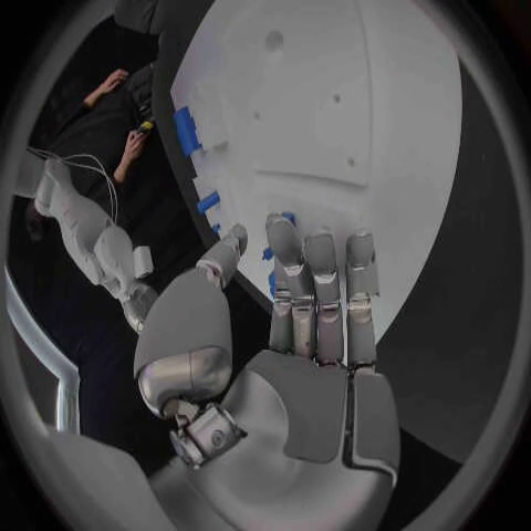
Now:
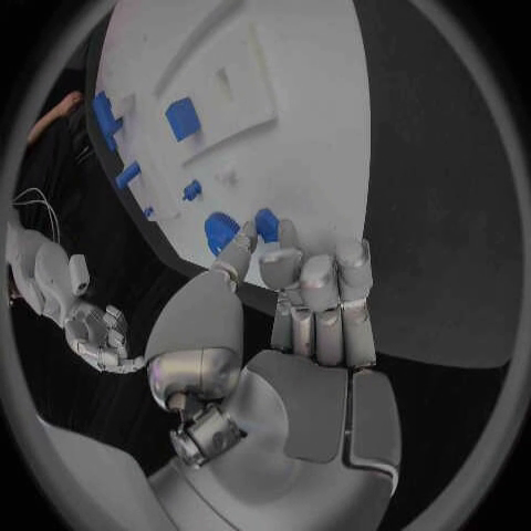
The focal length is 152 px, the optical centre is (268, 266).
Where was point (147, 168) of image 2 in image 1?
[226, 203]
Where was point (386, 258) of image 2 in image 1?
[391, 358]
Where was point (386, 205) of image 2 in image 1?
[399, 337]
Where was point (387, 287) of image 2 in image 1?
[387, 372]
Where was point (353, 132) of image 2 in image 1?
[394, 302]
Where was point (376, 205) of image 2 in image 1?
[394, 333]
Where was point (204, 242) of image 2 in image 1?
[261, 274]
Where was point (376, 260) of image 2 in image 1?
[384, 356]
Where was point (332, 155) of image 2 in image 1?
[377, 304]
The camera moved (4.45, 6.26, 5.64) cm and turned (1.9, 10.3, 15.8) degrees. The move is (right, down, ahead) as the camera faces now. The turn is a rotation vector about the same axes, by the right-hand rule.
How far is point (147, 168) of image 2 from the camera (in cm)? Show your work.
Same point in image 1: (226, 203)
Lens distortion: too large to triangulate
Estimated depth ≈ 15.2 cm
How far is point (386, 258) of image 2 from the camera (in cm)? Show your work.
Same point in image 1: (391, 358)
Lens distortion: too large to triangulate
Estimated depth ≈ 11.1 cm
